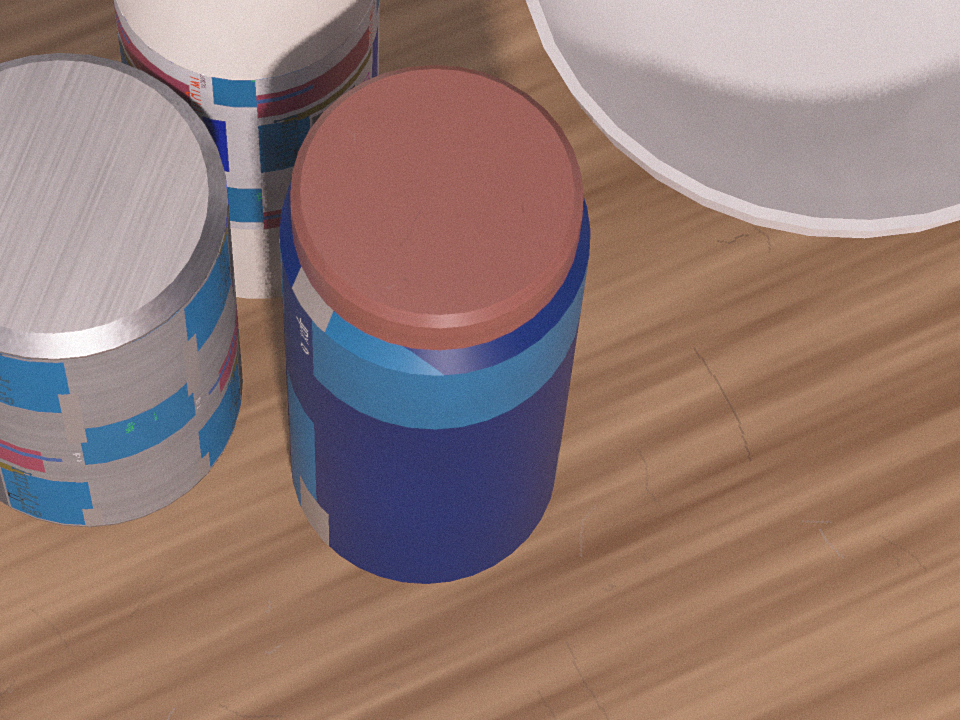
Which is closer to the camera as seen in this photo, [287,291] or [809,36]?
[287,291]

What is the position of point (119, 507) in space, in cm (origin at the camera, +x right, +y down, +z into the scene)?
(-8.6, 3.5, 79.0)

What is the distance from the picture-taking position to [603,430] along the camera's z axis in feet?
2.69

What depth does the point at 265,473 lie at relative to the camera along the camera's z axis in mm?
811

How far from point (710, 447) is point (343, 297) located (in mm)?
178

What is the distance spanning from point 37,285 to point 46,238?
0.44 inches

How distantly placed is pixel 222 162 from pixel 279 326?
7.5cm

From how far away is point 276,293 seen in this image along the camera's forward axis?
32.59 inches

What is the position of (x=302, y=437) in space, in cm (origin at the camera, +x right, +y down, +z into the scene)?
(-4.0, 1.8, 75.4)

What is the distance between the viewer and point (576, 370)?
2.706 feet

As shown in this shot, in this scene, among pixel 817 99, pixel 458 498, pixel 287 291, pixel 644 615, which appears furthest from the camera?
pixel 817 99

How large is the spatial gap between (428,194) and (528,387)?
0.05 metres

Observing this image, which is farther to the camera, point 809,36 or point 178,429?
point 809,36

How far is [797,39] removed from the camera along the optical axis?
860 millimetres

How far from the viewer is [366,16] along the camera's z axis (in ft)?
2.40

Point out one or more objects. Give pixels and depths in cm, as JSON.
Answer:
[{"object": "jar", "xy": [430, 319], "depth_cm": 66.2}]

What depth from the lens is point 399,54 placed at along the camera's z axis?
2.817ft

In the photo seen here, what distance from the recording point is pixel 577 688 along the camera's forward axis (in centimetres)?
79.2
